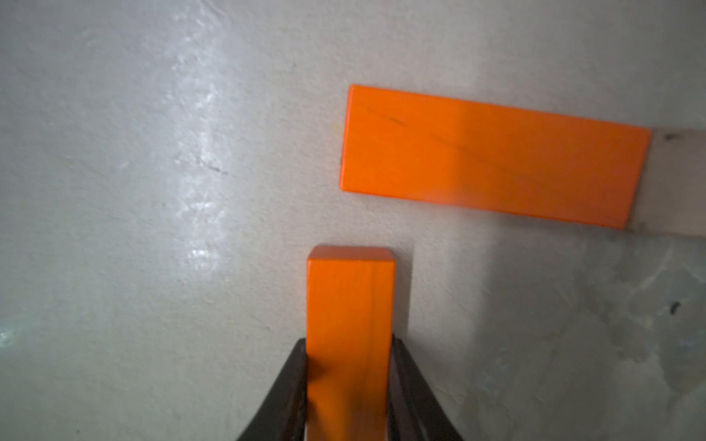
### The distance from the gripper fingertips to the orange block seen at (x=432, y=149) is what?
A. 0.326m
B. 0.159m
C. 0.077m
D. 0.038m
C. 0.077m

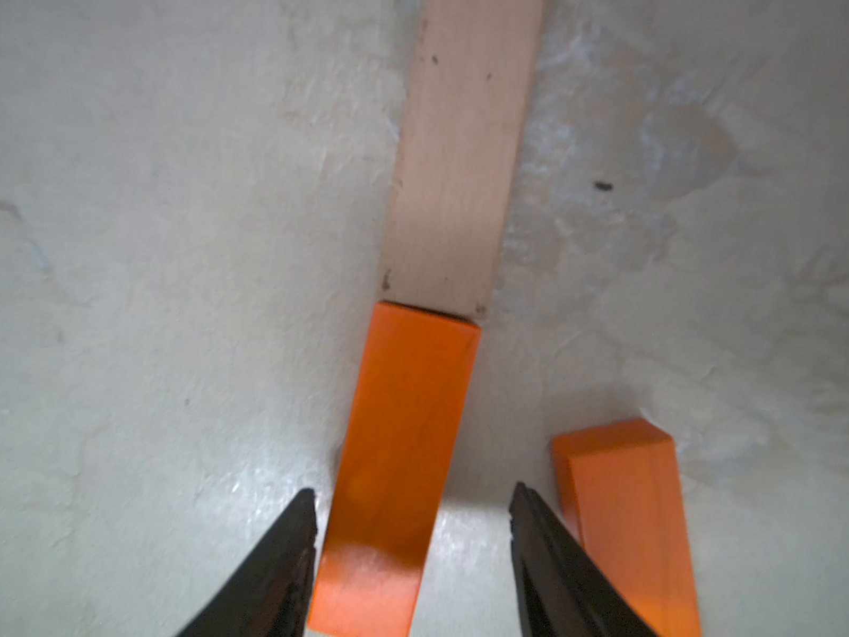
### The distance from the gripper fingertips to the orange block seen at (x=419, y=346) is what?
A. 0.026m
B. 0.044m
B. 0.044m

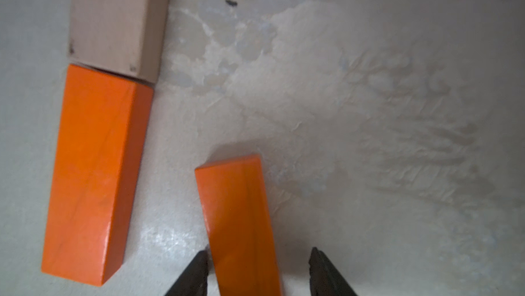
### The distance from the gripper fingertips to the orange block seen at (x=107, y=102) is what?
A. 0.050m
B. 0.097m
B. 0.097m

